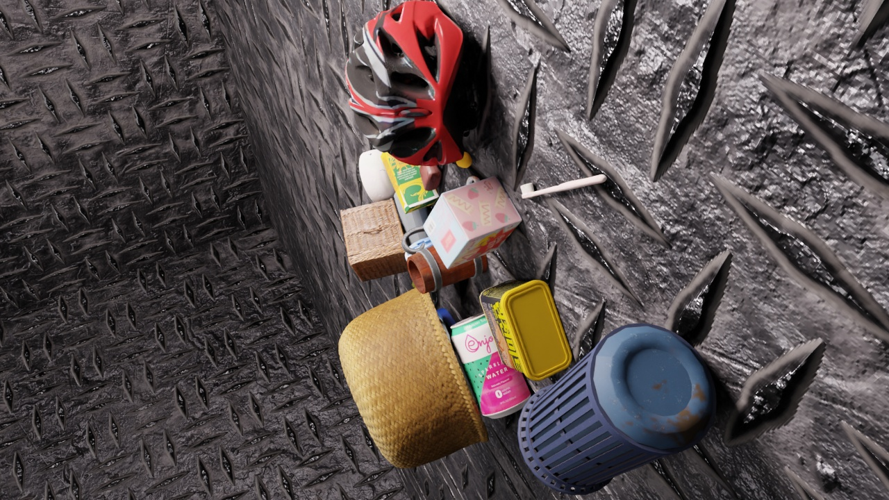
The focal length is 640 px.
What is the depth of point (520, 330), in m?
0.876
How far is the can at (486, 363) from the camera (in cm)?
106.9
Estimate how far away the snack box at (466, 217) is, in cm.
89.5
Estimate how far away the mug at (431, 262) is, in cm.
105.1
